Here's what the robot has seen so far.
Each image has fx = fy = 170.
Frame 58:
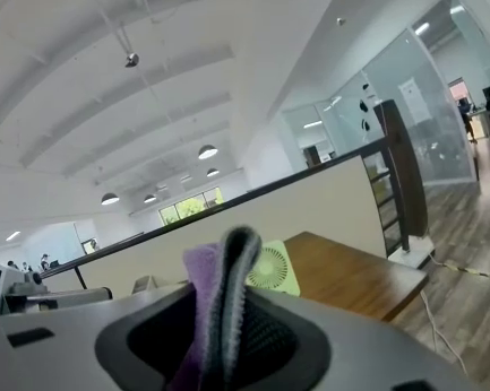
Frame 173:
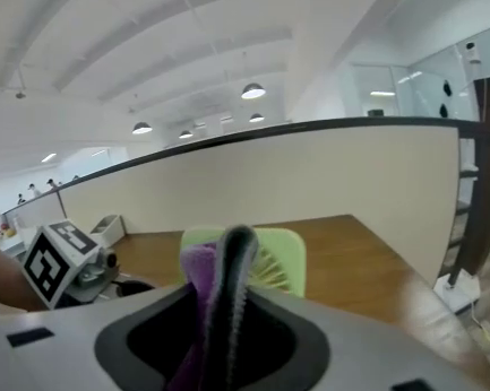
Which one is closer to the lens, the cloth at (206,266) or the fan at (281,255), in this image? Looks like the cloth.
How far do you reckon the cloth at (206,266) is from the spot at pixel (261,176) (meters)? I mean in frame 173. Roughly 0.4 metres in a straight line.
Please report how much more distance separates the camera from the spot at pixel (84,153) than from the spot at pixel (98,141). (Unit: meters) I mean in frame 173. Close to 0.7 metres.
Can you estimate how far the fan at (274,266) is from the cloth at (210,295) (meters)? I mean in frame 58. About 0.4 metres.
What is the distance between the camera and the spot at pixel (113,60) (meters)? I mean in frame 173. Maybe 2.4 metres.
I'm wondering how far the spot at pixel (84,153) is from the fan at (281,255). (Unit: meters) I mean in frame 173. Straight line: 7.5 metres.
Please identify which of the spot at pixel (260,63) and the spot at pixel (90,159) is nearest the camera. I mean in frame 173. That's the spot at pixel (260,63).
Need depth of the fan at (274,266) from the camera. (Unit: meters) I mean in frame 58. The depth is 0.4 metres.
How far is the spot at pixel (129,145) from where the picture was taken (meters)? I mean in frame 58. Depth: 4.0 metres.
